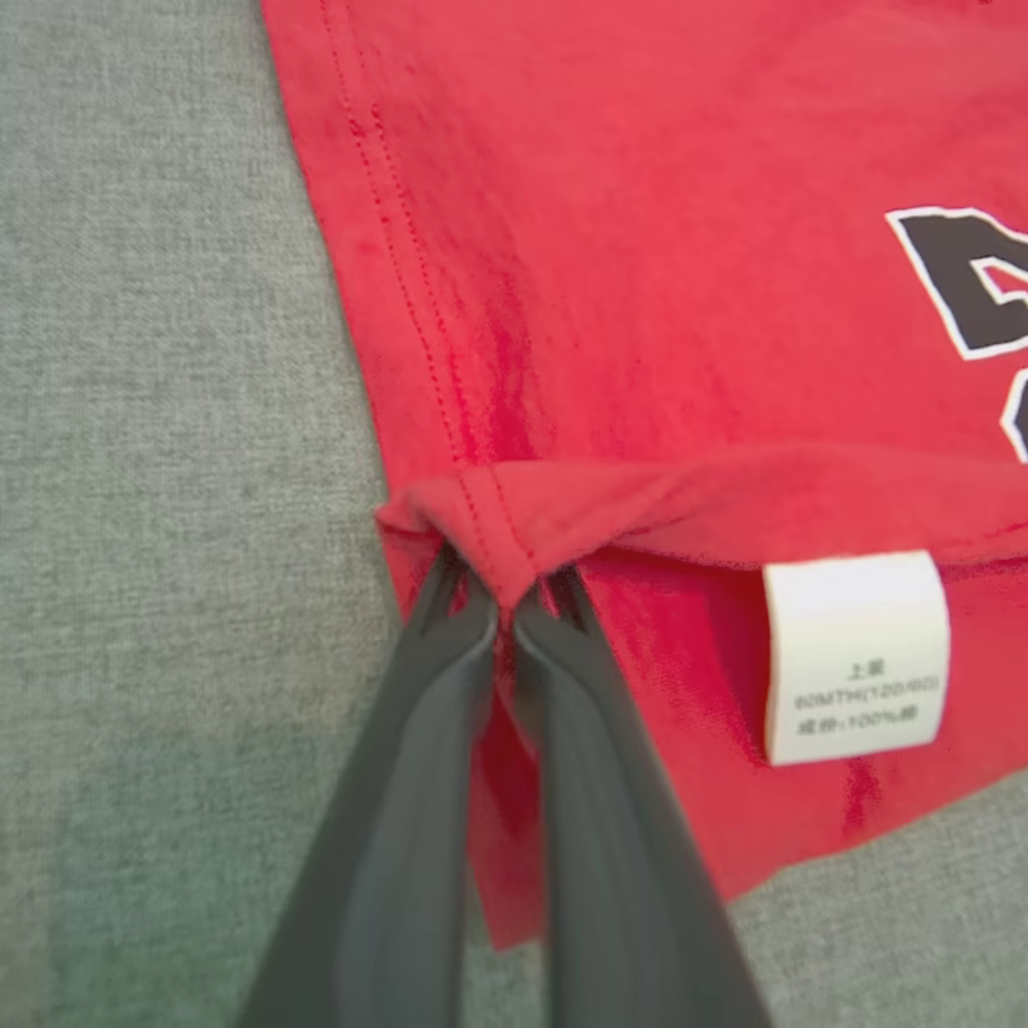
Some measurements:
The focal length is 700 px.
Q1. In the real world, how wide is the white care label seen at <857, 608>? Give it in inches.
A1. 1.1 in

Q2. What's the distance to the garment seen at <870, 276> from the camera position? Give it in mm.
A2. 166 mm

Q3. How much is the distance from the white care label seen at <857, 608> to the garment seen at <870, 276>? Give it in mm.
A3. 101 mm

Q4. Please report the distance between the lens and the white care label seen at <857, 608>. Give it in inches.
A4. 4.1 in

